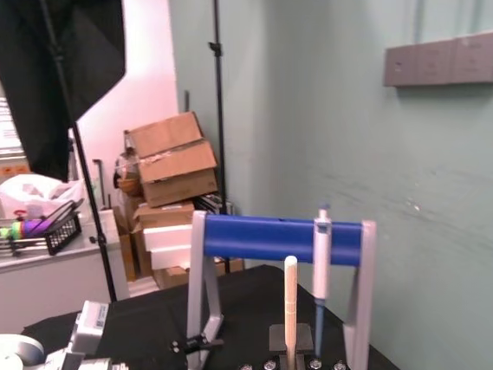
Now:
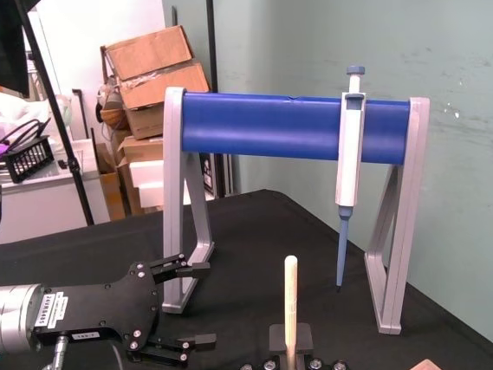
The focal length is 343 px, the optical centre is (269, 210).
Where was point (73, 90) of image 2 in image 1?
[93, 160]
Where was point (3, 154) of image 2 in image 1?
[44, 231]
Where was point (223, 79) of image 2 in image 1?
[229, 155]
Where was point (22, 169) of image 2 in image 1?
[57, 242]
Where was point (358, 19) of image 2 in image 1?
[339, 126]
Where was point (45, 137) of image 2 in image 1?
[76, 213]
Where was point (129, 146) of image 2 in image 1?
[144, 214]
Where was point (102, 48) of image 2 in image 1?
[126, 131]
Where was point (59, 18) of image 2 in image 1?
hidden
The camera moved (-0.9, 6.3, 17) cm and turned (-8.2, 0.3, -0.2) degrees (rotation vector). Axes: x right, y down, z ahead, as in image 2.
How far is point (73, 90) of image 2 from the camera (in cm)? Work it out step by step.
Match in image 1: (93, 160)
Lens distortion: small
With the camera's turn undone = (93, 160) rotated by (8.2, -0.3, 0.2) degrees = (85, 108)
Parallax in y = 108 - 90 = 18 px
Pixels from centre = 108 - 210 = -102 px
Depth = (focal length × move down - pixels from centre × move ahead) / parallax = (343 × 6.3 - (-102) × 17) / 18 = (2160.9 - (-1734)) / 18 = 3894.9 / 18 = 216.4 cm
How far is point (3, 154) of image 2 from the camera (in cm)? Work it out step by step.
Match in image 1: (44, 231)
Lens distortion: small
With the camera's turn undone = (44, 231) rotated by (8.2, -0.3, 0.2) degrees = (41, 181)
Parallax in x = 41 - 3 = 38 px
Pixels from centre = 41 - 269 = -228 px
Depth = (focal length × move right - pixels from centre × move ahead) / parallax = (343 × (-0.9) - (-228) × 17) / 38 = (-308.7 - (-3876)) / 38 = 3567.3 / 38 = 93.9 cm
